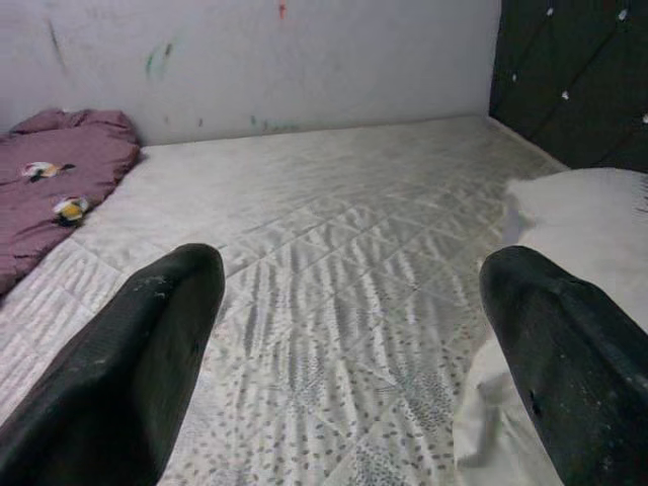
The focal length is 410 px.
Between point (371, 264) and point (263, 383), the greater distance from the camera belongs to point (371, 264).
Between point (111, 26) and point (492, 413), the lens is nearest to point (492, 413).
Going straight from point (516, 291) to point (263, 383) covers 0.504m.
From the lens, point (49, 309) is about 0.713m away.
